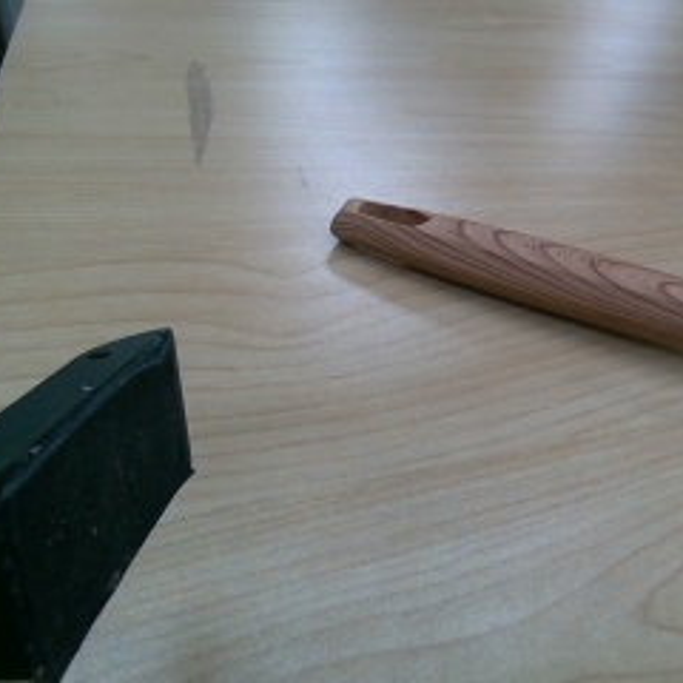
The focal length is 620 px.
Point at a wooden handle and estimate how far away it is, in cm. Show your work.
Position in the image: (630, 300)
Endpoints: (526, 304), (544, 241)
Apparent span = sqrt((544 - 526)^2 + (304 - 241)^2) = 66 px
Actual span: about 1.9 cm
Distance = focal length * actual span / apparent span = 620 * 1.9 / 66 = 17.8 cm
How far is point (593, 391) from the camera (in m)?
0.167
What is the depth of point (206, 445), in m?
0.137
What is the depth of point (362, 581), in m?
0.121
